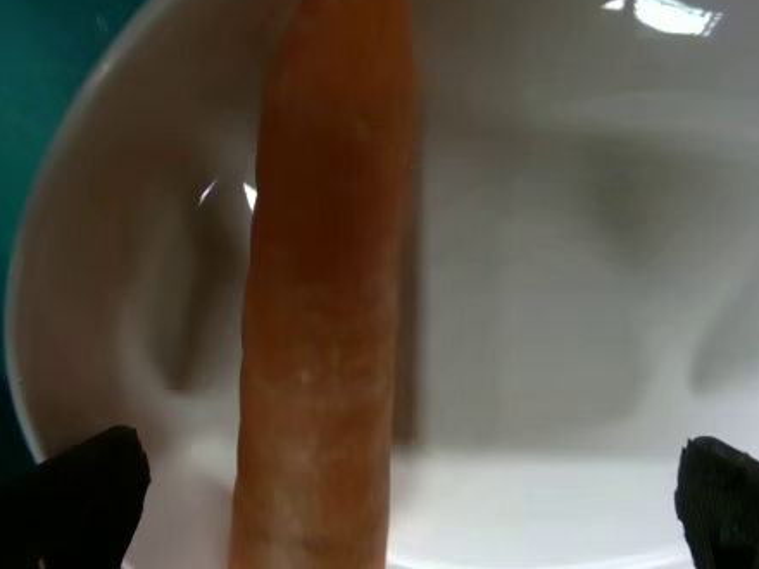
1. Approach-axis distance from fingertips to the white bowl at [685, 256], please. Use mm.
Measured along the approach axis, the fingertips are short of the white bowl at [685, 256] by 13 mm.
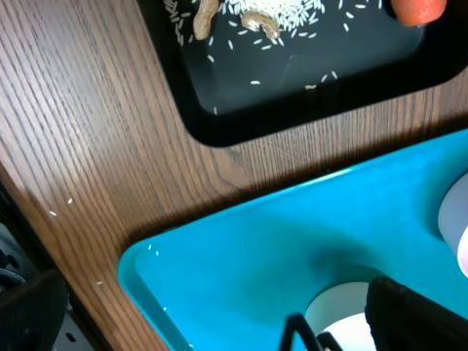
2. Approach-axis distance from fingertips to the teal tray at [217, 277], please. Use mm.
Measured along the approach axis, the fingertips are short of the teal tray at [217, 277] by 178 mm.
